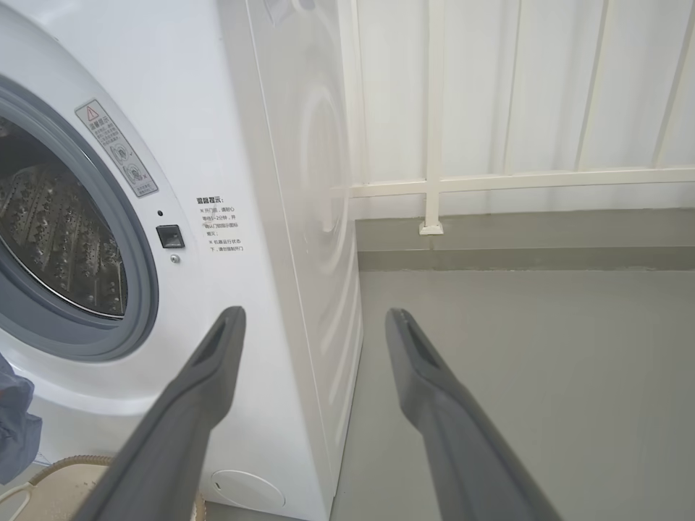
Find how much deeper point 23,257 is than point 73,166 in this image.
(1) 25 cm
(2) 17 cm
(2)
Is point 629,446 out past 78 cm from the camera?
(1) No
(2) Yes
(1)
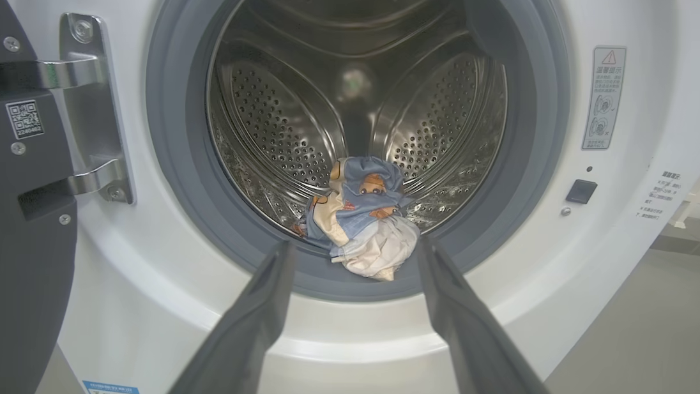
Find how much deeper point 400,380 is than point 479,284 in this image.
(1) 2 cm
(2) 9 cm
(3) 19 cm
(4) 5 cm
(4)
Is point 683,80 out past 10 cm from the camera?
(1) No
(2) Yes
(2)
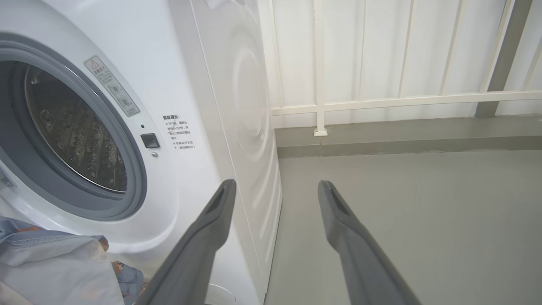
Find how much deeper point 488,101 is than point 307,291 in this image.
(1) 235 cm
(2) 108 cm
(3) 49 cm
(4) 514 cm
(3)
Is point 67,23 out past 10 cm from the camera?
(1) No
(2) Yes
(2)
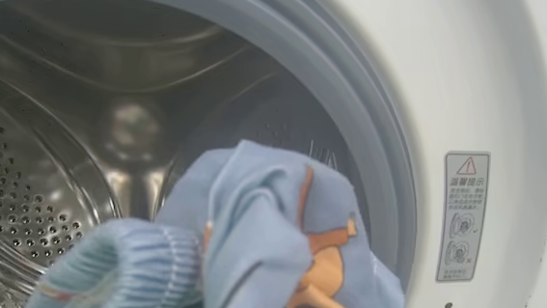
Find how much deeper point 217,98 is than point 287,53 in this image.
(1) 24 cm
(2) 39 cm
(2)
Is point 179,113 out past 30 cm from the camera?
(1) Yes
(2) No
(1)
